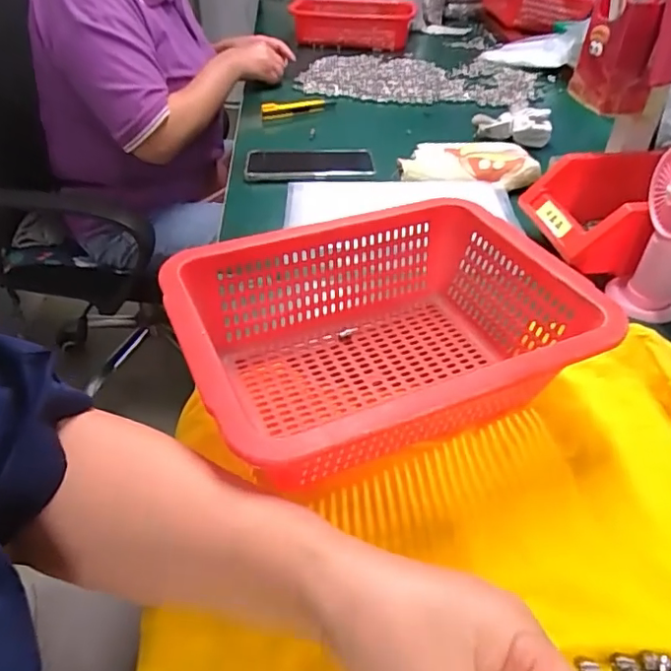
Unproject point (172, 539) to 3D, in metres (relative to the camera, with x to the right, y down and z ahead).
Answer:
(-0.075, 0.094, 0.255)

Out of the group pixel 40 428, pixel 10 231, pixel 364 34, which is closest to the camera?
pixel 40 428

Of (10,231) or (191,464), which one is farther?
(10,231)

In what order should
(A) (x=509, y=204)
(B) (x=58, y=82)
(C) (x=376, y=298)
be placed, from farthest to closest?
(B) (x=58, y=82), (A) (x=509, y=204), (C) (x=376, y=298)

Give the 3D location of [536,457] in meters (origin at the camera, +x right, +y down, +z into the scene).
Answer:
(0.132, 0.080, 0.373)

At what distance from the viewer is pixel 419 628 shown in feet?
0.70

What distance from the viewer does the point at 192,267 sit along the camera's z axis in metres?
0.39

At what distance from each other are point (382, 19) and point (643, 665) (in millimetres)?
1283

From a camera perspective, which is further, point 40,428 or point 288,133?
point 288,133

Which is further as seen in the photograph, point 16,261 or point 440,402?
point 16,261

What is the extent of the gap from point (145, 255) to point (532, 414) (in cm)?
75.9

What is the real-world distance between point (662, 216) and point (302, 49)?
987 millimetres

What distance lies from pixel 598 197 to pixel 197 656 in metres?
0.56

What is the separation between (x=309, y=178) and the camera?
68.1 centimetres

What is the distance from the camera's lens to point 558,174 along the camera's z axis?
57.6 centimetres

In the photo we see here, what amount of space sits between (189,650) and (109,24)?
2.734ft

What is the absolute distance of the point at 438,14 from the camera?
146.9 cm

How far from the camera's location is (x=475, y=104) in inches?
38.14

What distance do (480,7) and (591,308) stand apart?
1.48 m

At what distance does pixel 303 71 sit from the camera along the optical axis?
105.9 centimetres

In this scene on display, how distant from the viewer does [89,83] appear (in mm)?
805

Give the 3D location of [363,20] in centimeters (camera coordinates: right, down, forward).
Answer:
(6.1, -70.2, 122.4)

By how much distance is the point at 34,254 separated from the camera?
3.542 ft
